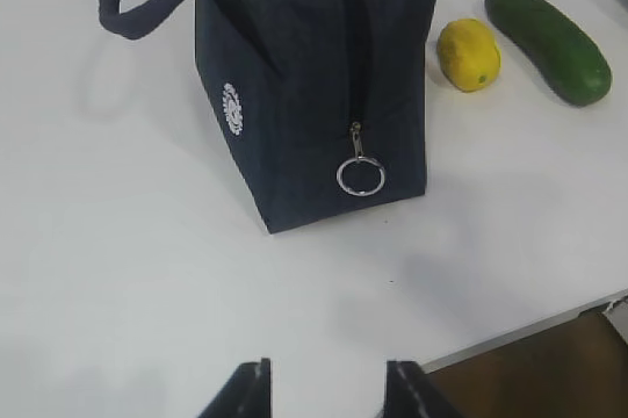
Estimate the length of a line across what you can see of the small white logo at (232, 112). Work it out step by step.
Actual size ≈ 4.0 cm
Opposite edges: (228, 82), (236, 135)
Size in the image = √((236 - 228)² + (135 - 82)²) = 54 px
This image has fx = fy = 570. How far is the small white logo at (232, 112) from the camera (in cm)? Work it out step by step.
Depth = focal length × actual size / size in the image = 570 × 4.0 / 54 = 42.2 cm
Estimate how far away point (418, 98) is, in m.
0.422
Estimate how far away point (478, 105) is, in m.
0.537
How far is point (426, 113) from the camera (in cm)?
53.4
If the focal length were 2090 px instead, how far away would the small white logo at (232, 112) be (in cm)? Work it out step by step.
Depth = focal length × actual size / size in the image = 2090 × 4.0 / 54 = 154.8 cm
